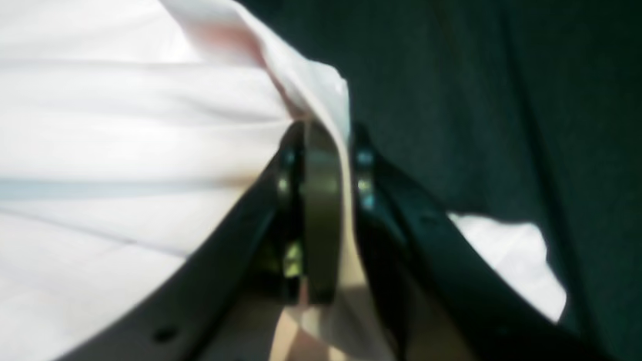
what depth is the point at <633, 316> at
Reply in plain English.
The distance from the camera to the point at <633, 316> is 15 centimetres.
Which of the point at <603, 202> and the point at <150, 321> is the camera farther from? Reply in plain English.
Out of the point at <603, 202> and the point at <150, 321>, the one further from the camera is the point at <603, 202>.
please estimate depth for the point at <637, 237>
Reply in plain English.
Measured from the camera, the point at <637, 237> is 15 centimetres away.
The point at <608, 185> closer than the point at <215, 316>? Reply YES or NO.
NO.
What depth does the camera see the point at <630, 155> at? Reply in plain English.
The point at <630, 155> lies at roughly 16 centimetres from the camera.
